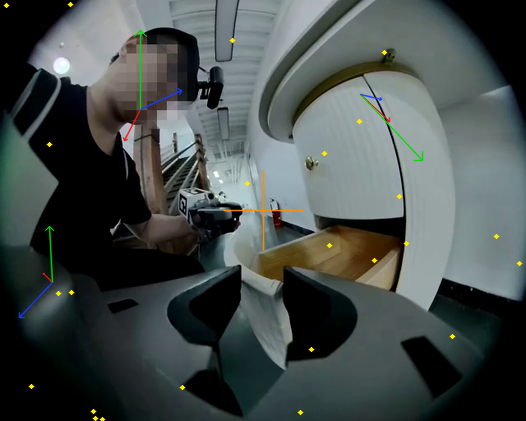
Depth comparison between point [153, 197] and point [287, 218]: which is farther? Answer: Probably point [287, 218].
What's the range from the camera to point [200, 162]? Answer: I'd say 2.94 meters.
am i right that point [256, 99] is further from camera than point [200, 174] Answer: no
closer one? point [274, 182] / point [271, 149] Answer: Should be point [271, 149].
